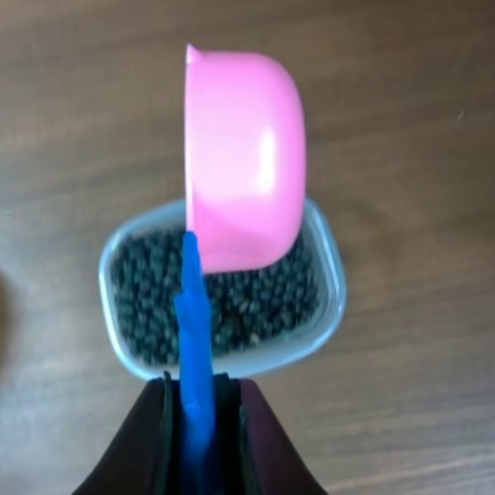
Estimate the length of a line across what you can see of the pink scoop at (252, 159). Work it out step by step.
Actual size: about 3.4 cm
Endpoints: (186, 159), (305, 159)
Apparent size = 305 - 186 = 119 px
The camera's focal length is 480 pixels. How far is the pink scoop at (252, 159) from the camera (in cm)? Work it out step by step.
Distance = focal length * actual size / apparent size = 480 * 3.4 / 119 = 13.7 cm
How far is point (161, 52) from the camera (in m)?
0.442
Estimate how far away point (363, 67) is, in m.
0.416
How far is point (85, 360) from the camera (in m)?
0.395
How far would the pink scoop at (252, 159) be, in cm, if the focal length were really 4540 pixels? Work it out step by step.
Distance = focal length * actual size / apparent size = 4540 * 3.4 / 119 = 129.7 cm
